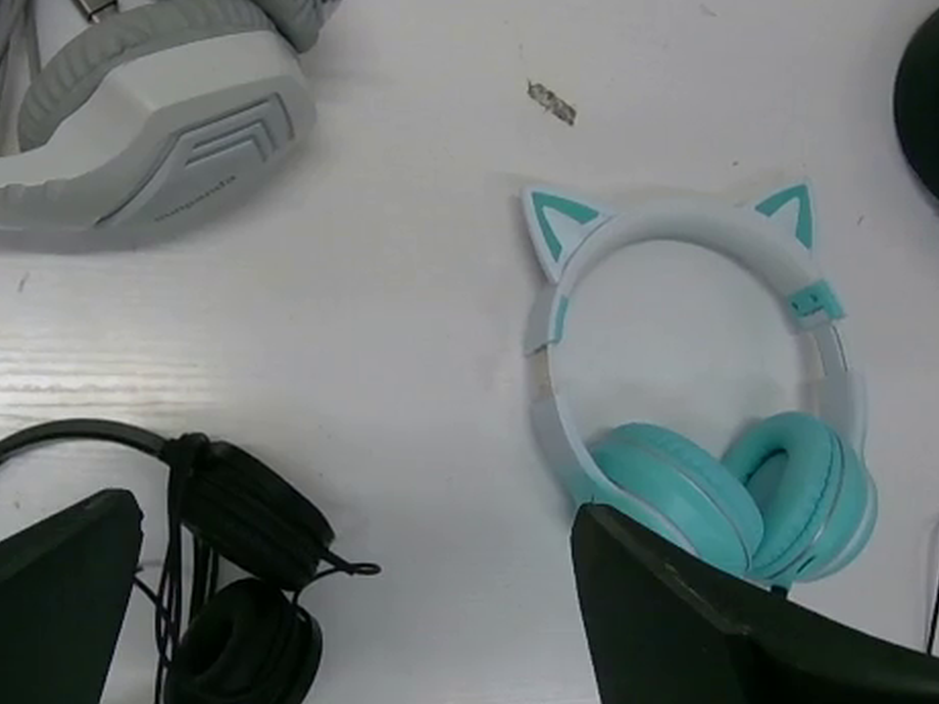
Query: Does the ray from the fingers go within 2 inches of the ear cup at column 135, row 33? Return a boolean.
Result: False
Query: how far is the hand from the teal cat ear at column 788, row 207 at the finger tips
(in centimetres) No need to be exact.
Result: 38
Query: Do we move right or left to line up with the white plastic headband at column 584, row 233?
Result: right
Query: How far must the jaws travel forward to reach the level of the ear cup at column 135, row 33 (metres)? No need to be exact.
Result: 0.20
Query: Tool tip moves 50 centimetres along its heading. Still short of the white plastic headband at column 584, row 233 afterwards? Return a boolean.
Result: False
